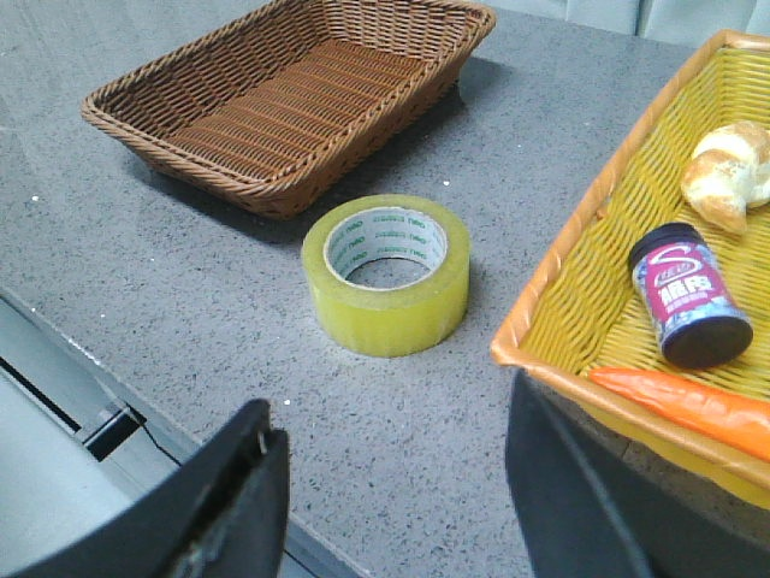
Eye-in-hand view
Forward gap along the gripper's pointing direction between gripper tips and the tape at (402, 319)? Tell me briefly.
About 22.9 centimetres, forward only.
How deep is the small dark bottle at (702, 330) relative to the fingertips, in the gripper's pointing direction? Tell me briefly.
19.4 centimetres or so.
How far must the fingertips go to be at the carrot at (730, 418)? Tell me briefly.
approx 24.8 centimetres
Check: the yellow basket at (579, 318) lies to the left of the end effector?
no
Say whether the small dark bottle at (702, 330) is left of the gripper.
no
How far is the tape at (402, 319) laterally from where the fingertips are? Tell me briefly.
Roughly 0.8 centimetres to the right.
